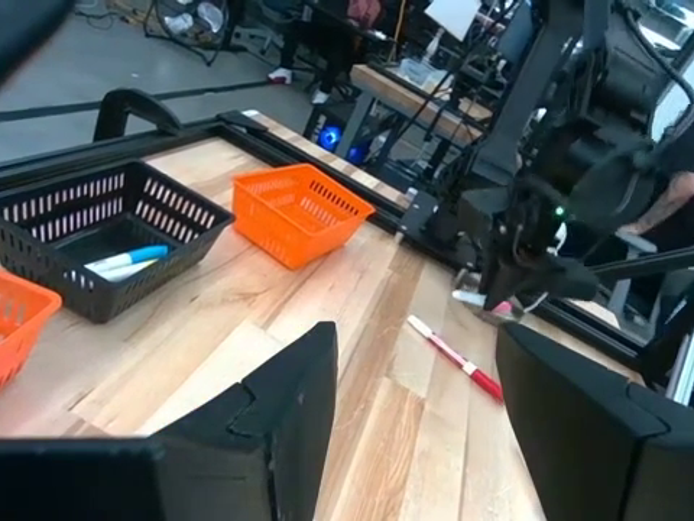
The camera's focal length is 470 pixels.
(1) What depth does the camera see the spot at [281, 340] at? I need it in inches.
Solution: approximately 16.1 inches
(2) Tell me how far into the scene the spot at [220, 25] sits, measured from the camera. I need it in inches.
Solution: approximately 155.1 inches
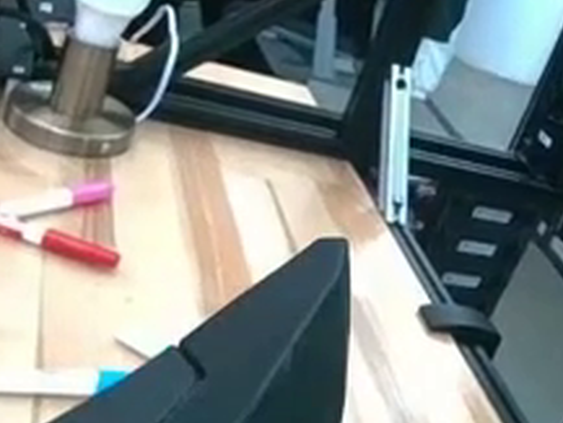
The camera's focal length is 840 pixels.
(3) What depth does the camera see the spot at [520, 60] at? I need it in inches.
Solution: approximately 147.5 inches
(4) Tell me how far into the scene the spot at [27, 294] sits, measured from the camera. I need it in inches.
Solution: approximately 19.8 inches
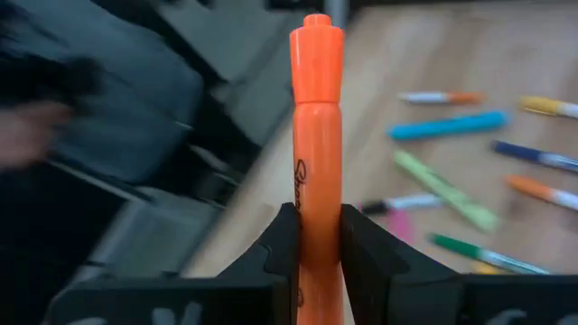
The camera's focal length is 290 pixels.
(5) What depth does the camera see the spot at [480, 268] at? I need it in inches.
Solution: approximately 10.3 inches
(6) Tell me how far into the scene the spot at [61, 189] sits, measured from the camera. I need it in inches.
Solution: approximately 57.1 inches
